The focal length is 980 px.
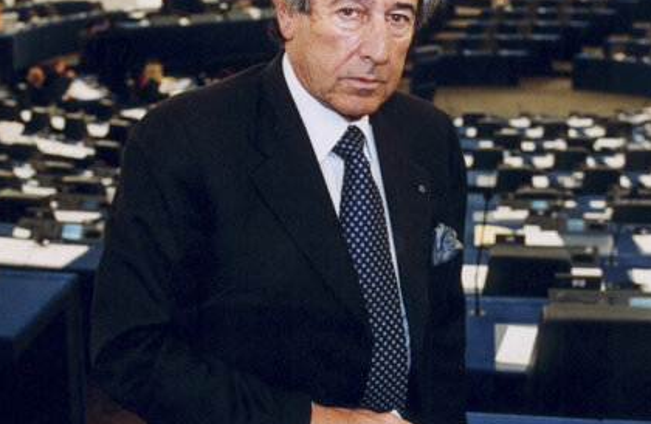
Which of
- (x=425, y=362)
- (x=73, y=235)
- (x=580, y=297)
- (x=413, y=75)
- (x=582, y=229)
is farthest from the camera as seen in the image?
(x=413, y=75)

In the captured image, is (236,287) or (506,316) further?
(506,316)

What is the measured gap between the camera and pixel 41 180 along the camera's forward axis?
698 cm

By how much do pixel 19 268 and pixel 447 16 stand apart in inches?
679

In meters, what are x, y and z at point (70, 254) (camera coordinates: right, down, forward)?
(-1.17, 0.20, 4.45)

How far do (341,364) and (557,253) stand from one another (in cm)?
332

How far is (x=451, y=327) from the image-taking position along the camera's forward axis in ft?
5.16

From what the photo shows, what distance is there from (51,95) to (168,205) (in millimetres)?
11133

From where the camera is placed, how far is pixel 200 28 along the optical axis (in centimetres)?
1619

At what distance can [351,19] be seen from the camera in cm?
131

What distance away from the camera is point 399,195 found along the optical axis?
4.79 feet

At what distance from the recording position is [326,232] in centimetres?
133

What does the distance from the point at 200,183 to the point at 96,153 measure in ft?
24.2

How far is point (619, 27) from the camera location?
1803 centimetres

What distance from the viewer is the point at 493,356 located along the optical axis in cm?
338

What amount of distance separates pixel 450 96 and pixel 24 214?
11710mm

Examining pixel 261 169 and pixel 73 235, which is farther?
pixel 73 235

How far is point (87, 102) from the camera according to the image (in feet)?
38.6

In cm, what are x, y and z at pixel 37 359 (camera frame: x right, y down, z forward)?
(-105, 54, 353)

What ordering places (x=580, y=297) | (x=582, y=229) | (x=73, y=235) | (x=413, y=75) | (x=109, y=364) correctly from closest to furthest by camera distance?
(x=109, y=364), (x=580, y=297), (x=73, y=235), (x=582, y=229), (x=413, y=75)

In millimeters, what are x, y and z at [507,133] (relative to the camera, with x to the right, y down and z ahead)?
(1898, -819, 10328)

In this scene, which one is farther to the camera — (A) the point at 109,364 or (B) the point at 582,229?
(B) the point at 582,229

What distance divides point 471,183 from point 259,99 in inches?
272
